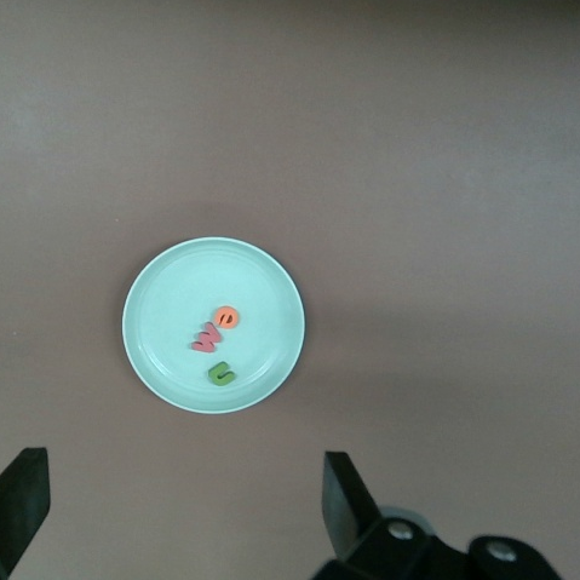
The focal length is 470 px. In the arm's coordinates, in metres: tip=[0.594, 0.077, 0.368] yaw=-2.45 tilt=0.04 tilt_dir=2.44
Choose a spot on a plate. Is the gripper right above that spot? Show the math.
Plate: pixel (202, 276)
Spot straight below the gripper: (206, 295)
Error right in the image ≈ -0.003 m
Error up in the image ≈ 0.021 m
Image right, in the arm's axes = (cos(yaw), sin(yaw)) = (cos(-2.45), sin(-2.45)) = (-0.770, -0.638)
Image up, in the arm's axes = (-sin(yaw), cos(yaw)) = (0.638, -0.770)
Move = error right × image right + error up × image up = -0.003 × (-0.770, -0.638) + 0.021 × (0.638, -0.770) = (0.016, -0.014) m
New position = tip + move = (0.594, 0.077) + (0.016, -0.014) = (0.610, 0.063) m
Distance to move = √(0.016² + (-0.014)²) = 0.021 m
Lined up (within 0.02 m)? 0.021 ≥ 0.02, so no
